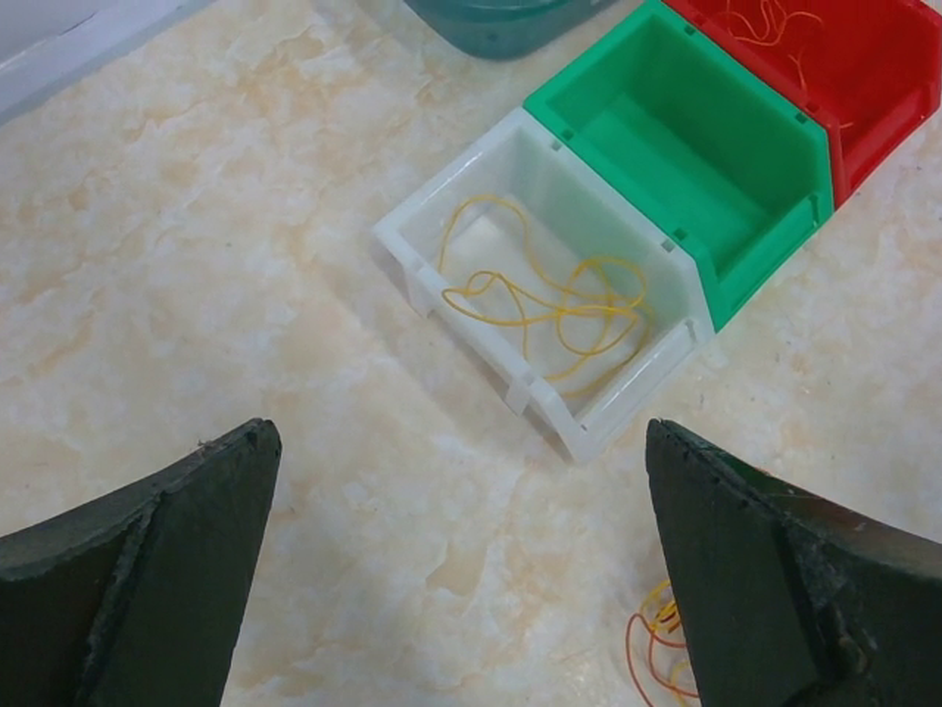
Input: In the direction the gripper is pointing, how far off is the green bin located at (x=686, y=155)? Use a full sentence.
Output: Counting only the direction the gripper points, the green bin located at (x=686, y=155) is ahead of the jaw tips by 12.8 in.
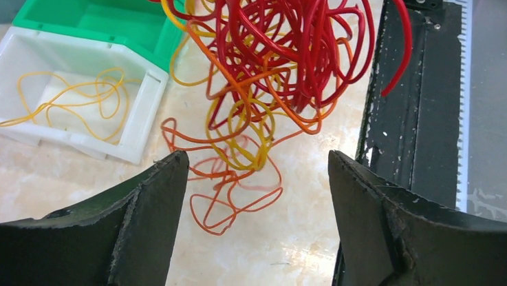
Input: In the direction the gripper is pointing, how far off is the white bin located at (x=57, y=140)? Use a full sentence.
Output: Counting only the direction the gripper points, the white bin located at (x=57, y=140) is ahead of the jaw tips by 3.7 in.
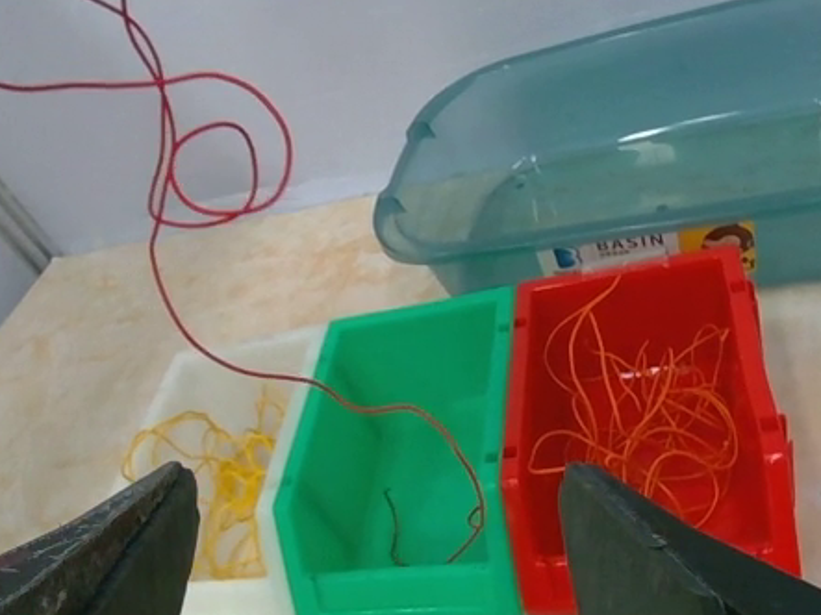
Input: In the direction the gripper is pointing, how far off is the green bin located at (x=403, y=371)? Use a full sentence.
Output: Counting only the direction the gripper points, the green bin located at (x=403, y=371) is ahead of the jaw tips by 9.6 in.
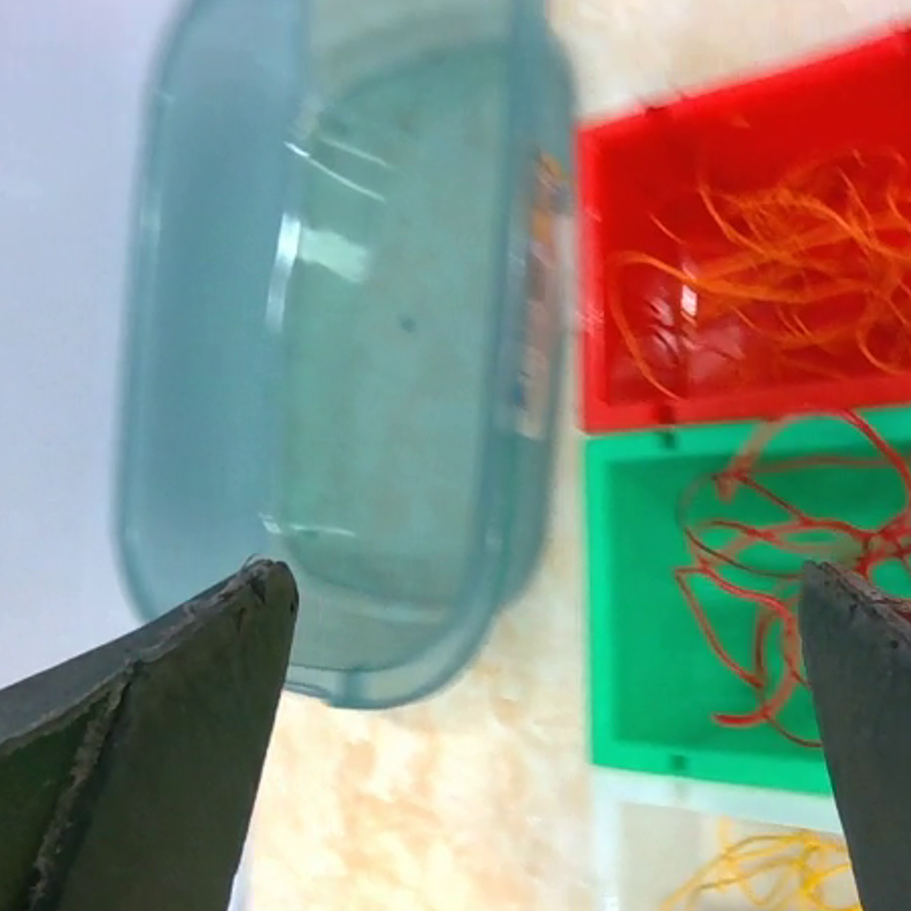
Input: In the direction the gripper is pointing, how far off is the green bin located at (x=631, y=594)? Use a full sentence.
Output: Counting only the direction the gripper points, the green bin located at (x=631, y=594) is ahead of the jaw tips by 3.7 in.
